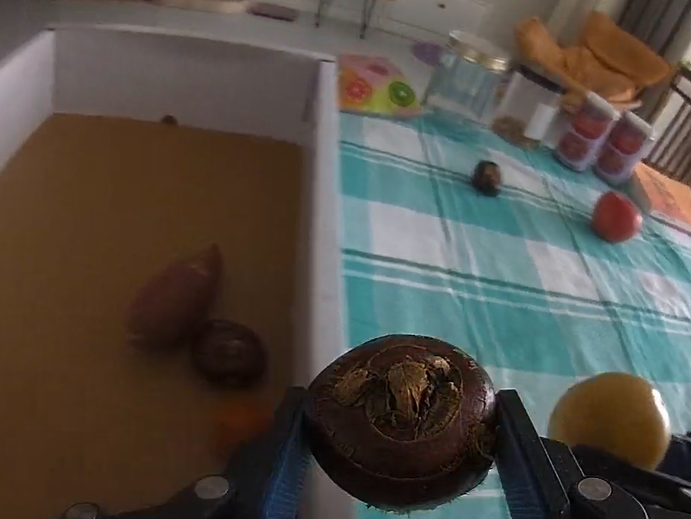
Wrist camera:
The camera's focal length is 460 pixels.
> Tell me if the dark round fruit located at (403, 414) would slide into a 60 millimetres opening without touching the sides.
yep
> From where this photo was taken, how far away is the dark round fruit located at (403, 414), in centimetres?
approx. 10.0 centimetres
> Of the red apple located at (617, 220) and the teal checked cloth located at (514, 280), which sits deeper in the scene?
the red apple
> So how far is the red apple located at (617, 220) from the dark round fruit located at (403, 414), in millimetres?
approx. 527 millimetres
